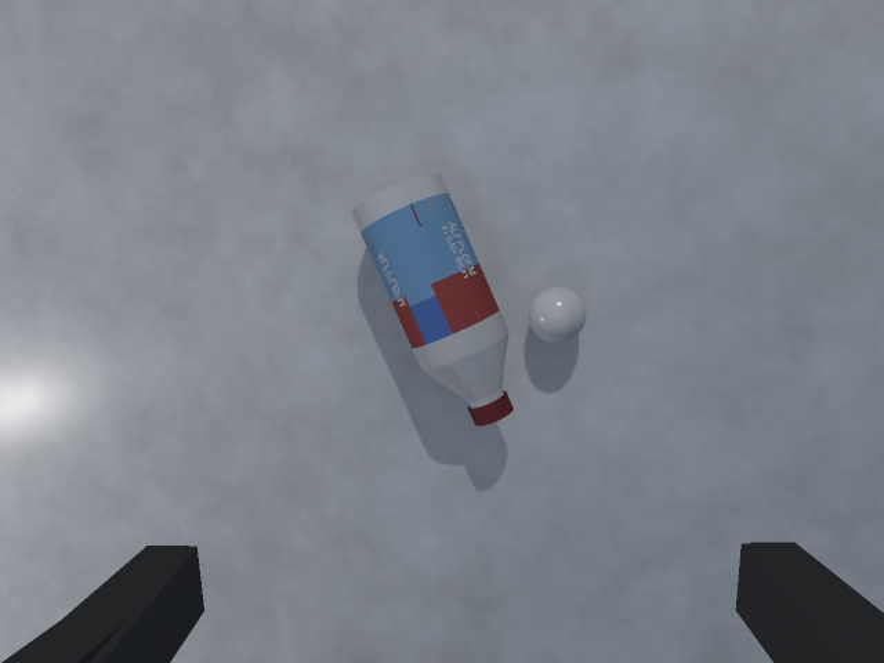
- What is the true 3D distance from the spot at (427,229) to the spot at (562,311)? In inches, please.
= 4
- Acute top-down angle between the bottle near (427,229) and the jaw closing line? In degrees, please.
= 67
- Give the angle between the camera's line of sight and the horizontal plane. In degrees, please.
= 80
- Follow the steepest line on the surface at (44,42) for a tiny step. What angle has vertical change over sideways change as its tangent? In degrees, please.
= 0
